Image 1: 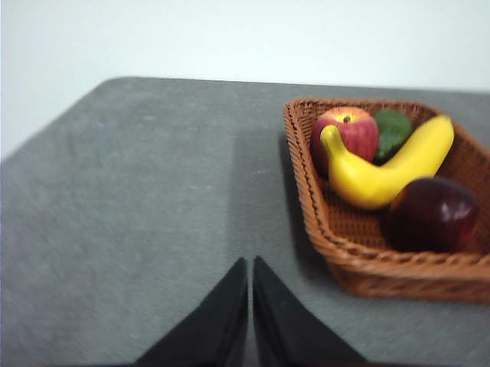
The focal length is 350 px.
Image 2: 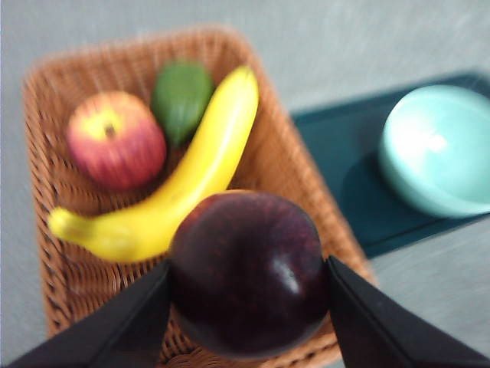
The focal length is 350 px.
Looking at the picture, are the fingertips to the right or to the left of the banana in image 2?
Right
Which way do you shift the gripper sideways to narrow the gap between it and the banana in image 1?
Right
